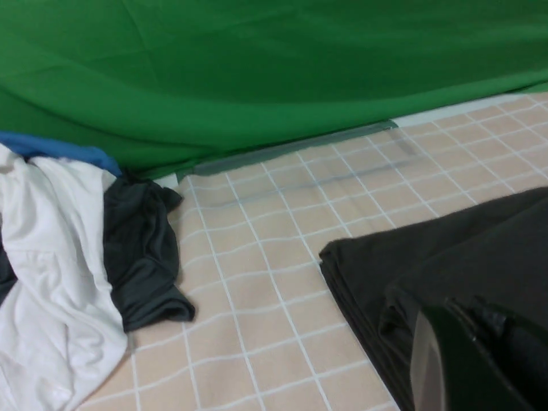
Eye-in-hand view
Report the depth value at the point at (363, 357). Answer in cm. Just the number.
41.8

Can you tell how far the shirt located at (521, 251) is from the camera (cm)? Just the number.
45.1

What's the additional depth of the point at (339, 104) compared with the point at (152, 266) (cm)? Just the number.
15.9

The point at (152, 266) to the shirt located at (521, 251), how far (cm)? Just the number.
33.8

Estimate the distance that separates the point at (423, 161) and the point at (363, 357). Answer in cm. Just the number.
27.9

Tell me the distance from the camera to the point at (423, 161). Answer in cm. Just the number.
61.1

